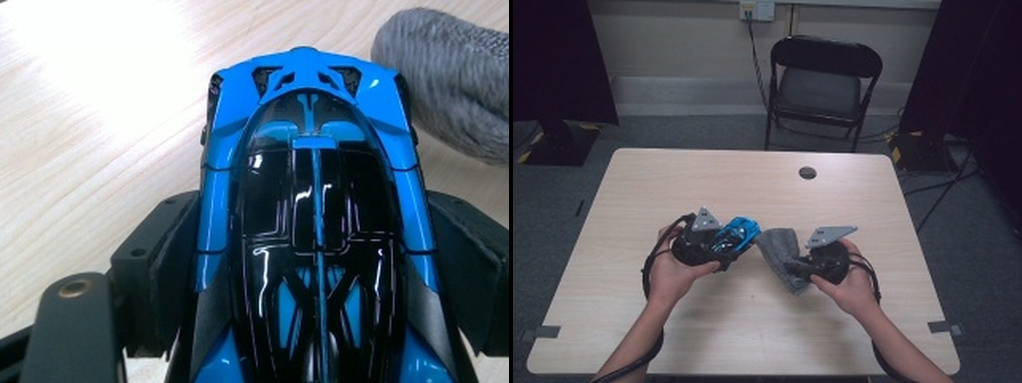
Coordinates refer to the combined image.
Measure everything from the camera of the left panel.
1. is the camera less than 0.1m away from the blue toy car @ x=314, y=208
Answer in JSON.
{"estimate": true}
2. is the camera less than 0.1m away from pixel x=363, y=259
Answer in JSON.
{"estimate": true}
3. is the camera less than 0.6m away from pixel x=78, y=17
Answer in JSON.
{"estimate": true}
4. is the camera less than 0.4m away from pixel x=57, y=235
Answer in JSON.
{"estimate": true}
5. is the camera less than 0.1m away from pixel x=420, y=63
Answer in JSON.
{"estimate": false}
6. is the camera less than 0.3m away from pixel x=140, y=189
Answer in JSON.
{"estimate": true}
